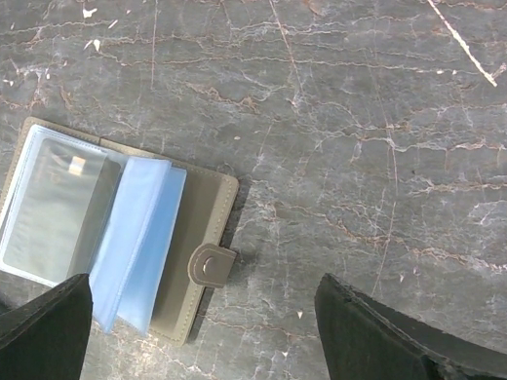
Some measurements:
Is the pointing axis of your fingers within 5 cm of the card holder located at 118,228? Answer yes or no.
No.
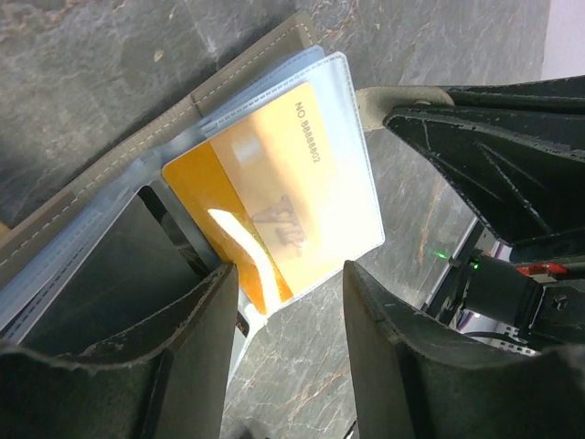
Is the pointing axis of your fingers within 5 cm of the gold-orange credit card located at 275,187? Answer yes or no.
Yes.
